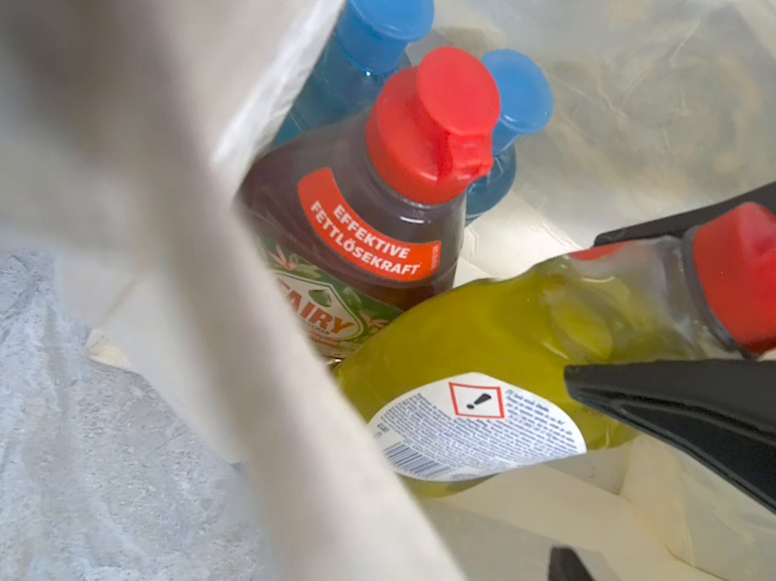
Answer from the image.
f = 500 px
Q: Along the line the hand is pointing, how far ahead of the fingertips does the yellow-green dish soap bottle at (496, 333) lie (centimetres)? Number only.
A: 5.8
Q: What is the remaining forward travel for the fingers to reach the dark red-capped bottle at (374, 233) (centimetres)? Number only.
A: 6.7
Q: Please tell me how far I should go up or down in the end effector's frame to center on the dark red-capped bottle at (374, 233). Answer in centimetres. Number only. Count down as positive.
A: -3.8
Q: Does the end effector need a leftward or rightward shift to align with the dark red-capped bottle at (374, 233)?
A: left
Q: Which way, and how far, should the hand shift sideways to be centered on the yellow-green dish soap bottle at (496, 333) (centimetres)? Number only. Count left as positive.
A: -1.1
